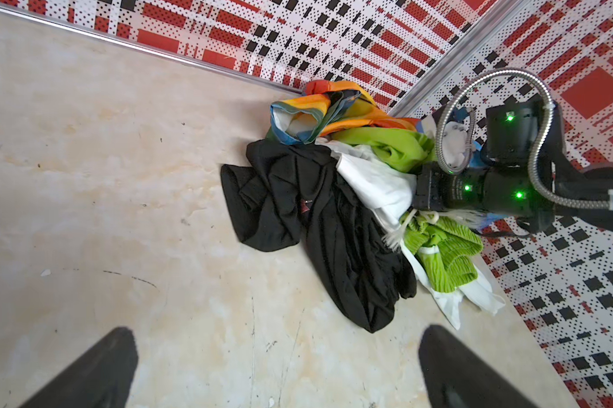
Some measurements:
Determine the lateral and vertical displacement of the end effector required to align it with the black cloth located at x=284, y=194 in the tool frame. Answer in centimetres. Right 1.5 cm and down 11.2 cm
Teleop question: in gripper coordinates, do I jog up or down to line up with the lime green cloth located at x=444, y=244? Down
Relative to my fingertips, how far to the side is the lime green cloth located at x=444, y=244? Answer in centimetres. Right 24.6 cm
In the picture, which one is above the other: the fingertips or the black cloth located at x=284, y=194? The black cloth located at x=284, y=194
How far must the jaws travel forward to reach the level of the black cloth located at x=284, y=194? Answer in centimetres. Roughly 28.1 cm
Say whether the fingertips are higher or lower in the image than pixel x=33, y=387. Higher
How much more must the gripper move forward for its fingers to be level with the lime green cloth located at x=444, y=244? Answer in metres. Roughly 0.278 m
